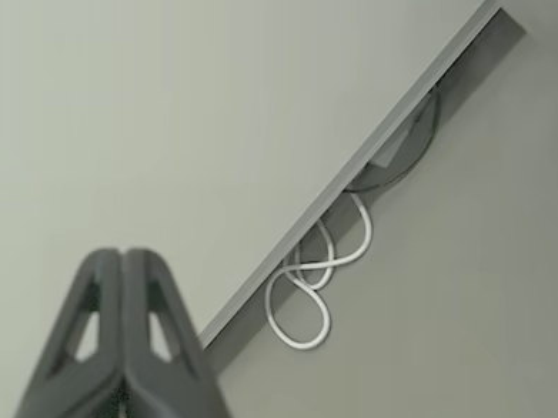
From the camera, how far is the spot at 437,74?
81.2 cm
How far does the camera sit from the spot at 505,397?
64.0 cm
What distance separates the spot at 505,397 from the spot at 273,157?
34.2 cm
